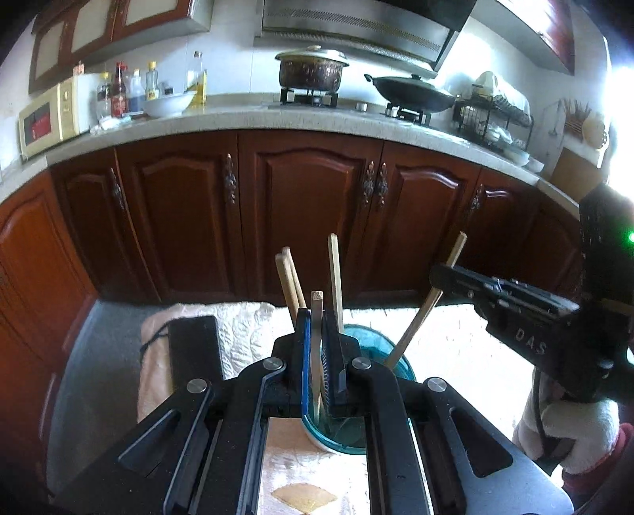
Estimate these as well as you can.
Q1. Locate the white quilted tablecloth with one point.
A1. (246, 329)

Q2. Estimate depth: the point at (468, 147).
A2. Looking through the camera, the point at (468, 147) is about 611 millimetres away.

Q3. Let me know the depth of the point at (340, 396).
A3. Relative to the camera, the point at (340, 396) sits at a depth of 69 millimetres.

